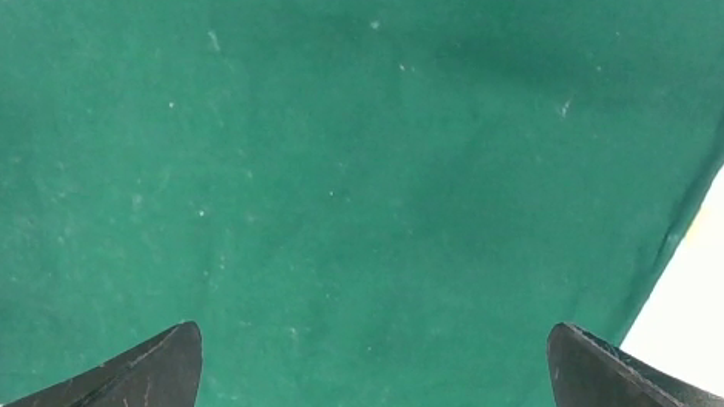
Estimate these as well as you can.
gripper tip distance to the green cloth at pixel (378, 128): 4.0 inches
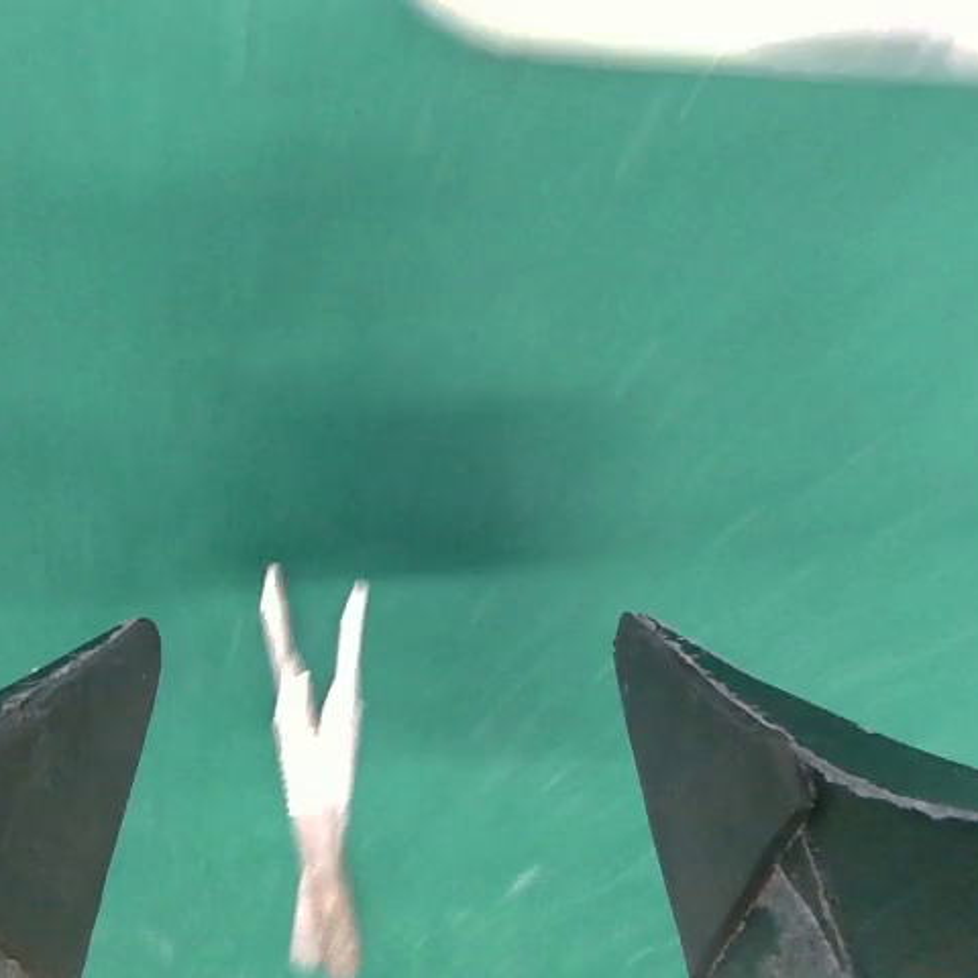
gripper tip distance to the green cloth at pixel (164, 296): 3.3 inches
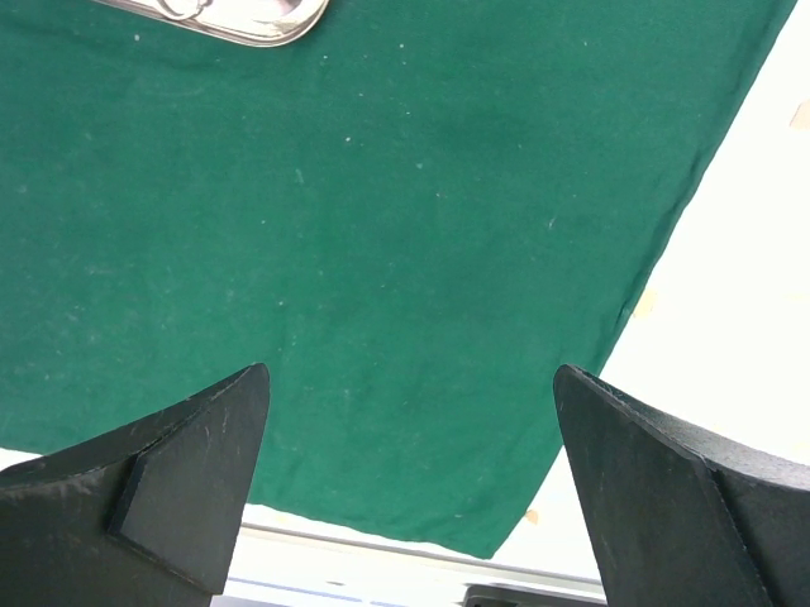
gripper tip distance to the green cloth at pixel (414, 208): 4.9 inches
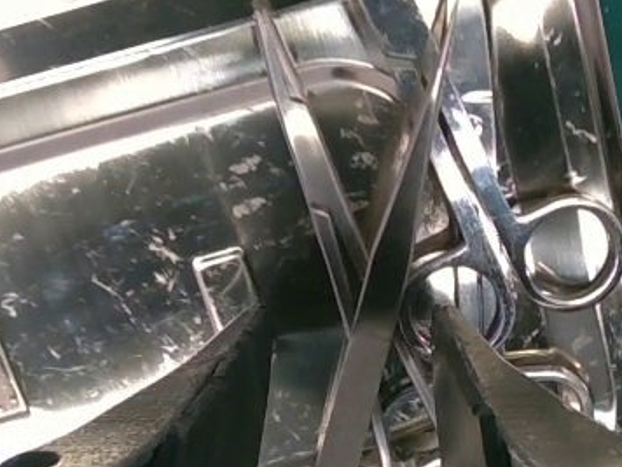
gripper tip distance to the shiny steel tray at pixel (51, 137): 3.0 inches
